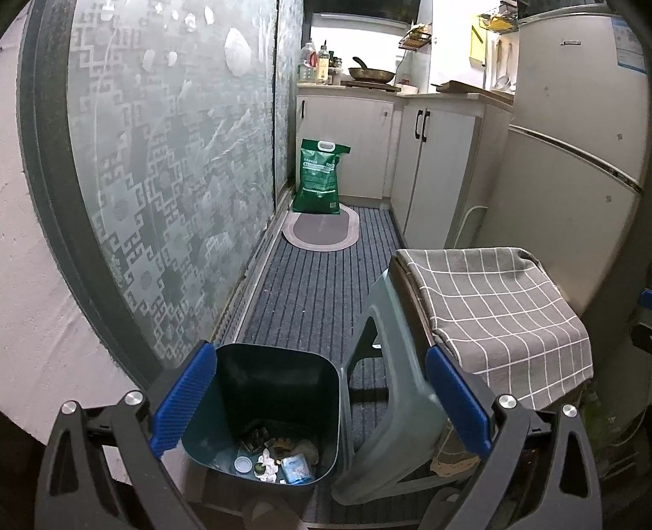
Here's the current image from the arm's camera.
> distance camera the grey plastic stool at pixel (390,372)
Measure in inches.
Around 11.3 in.
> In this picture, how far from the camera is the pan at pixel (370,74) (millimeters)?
Around 1292 mm.
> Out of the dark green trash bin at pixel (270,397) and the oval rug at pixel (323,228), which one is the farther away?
The oval rug.
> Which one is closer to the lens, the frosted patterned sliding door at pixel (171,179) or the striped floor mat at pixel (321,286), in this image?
The frosted patterned sliding door.
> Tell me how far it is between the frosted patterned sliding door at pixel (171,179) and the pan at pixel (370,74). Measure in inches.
Around 58.4 in.
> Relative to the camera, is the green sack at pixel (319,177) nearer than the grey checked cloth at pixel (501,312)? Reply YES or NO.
NO.
